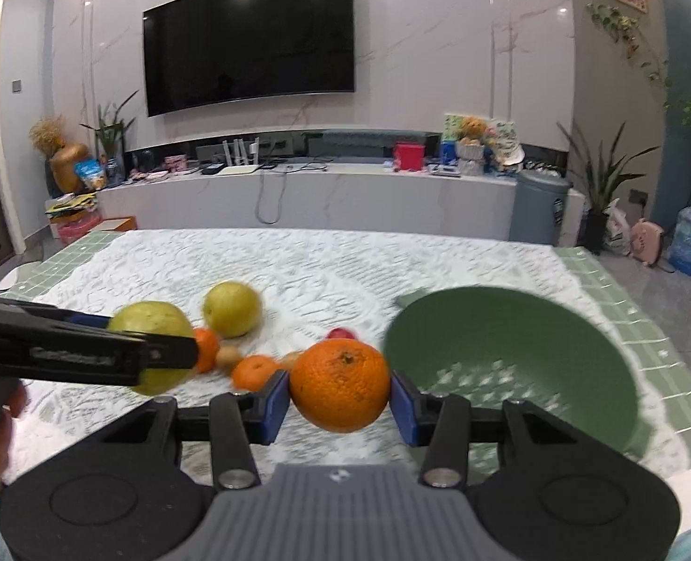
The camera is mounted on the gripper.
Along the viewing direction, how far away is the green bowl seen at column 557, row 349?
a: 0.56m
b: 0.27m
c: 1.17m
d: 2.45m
b: 0.27m
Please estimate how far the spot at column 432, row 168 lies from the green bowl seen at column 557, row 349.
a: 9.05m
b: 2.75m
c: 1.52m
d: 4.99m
c: 1.52m
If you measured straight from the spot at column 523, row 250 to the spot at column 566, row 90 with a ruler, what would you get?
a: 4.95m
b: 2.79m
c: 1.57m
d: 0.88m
c: 1.57m
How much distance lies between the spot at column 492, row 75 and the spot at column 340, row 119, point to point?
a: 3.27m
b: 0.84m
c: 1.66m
b: 0.84m
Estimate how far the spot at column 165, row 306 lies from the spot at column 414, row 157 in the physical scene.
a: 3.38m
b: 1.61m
b: 1.61m
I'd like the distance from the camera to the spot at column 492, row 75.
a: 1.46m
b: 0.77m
a: 1.46m
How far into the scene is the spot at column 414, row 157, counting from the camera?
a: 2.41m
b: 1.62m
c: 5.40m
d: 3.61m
b: 1.62m
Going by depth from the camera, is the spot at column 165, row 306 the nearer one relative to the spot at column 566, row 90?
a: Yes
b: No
a: Yes
